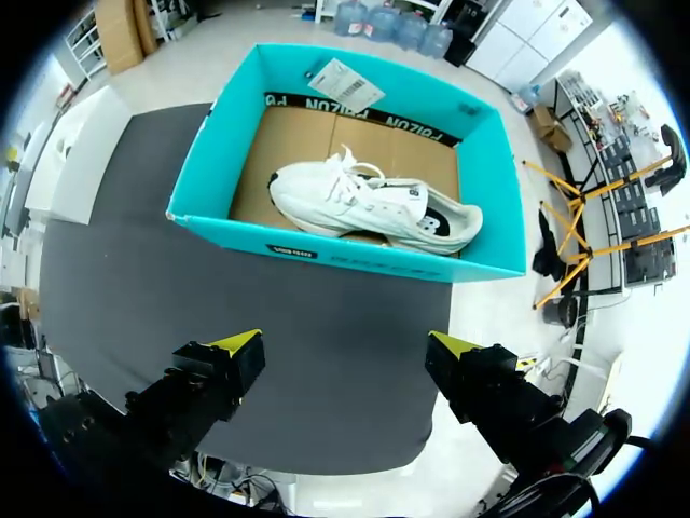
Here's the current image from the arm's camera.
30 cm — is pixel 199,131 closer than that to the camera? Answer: yep
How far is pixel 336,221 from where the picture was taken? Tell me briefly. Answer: 28.7 cm from the camera.
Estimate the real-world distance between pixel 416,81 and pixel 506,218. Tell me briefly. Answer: Roughly 24.4 cm in a straight line.
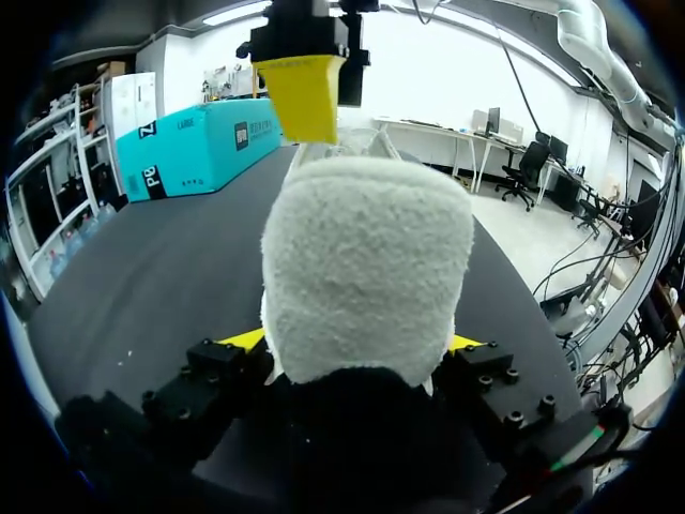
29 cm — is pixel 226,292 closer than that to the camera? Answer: yep
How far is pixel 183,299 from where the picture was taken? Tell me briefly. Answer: 14.8 cm from the camera.
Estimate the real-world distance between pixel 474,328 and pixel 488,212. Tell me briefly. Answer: Roughly 242.8 cm in a straight line.
